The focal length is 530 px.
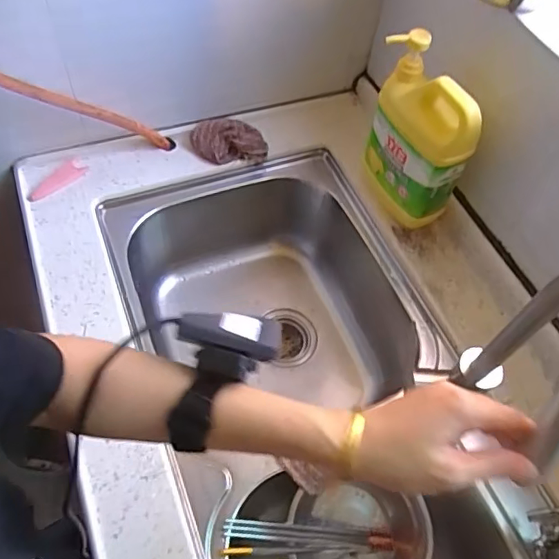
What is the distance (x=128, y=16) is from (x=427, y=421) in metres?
0.66

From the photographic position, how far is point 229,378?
1.141ft

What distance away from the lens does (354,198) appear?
881mm

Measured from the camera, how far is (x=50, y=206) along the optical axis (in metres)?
0.76

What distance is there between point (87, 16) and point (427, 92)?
452 mm

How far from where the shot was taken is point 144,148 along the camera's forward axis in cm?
83.3

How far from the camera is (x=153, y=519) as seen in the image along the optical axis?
559mm

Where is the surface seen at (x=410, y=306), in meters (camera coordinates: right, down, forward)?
(0.188, 0.038, 0.777)

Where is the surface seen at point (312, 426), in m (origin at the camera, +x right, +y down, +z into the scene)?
(0.020, 0.093, 0.336)

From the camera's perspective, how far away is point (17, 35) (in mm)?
667

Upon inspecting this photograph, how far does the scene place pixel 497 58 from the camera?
638 mm

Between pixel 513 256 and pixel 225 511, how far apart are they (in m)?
0.48

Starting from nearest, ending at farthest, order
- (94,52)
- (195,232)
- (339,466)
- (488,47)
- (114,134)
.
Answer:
(339,466), (488,47), (94,52), (114,134), (195,232)

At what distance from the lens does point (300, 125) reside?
3.067 ft

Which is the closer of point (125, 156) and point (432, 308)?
point (432, 308)

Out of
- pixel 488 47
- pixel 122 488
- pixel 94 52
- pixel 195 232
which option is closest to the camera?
pixel 122 488

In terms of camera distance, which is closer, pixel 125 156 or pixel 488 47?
pixel 488 47

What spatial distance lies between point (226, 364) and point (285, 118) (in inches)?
26.25

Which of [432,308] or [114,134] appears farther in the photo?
[114,134]

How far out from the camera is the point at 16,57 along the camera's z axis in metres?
0.70

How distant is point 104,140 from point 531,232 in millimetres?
631

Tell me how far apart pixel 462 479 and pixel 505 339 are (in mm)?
226

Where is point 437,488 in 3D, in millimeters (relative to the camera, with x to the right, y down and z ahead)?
(94, 126, 324)
